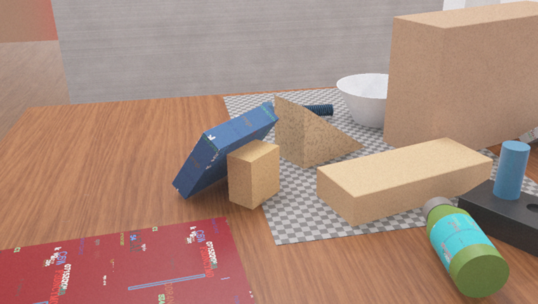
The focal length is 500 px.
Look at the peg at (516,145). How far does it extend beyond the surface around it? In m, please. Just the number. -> 0.053
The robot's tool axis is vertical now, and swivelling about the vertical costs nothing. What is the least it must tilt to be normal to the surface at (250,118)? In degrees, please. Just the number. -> 37
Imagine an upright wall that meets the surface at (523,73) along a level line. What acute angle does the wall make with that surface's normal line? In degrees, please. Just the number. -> 90
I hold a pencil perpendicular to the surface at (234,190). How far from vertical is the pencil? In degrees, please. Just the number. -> 90
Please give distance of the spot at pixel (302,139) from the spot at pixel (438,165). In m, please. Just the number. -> 0.158
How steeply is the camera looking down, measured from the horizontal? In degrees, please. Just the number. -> 25
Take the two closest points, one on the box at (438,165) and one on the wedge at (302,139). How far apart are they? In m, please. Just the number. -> 0.063
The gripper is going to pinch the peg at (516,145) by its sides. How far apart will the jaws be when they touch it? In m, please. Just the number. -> 0.024
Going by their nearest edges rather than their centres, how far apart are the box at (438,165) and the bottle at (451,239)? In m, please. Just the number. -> 0.031
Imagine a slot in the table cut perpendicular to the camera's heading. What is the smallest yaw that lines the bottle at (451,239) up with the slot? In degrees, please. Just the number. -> 87
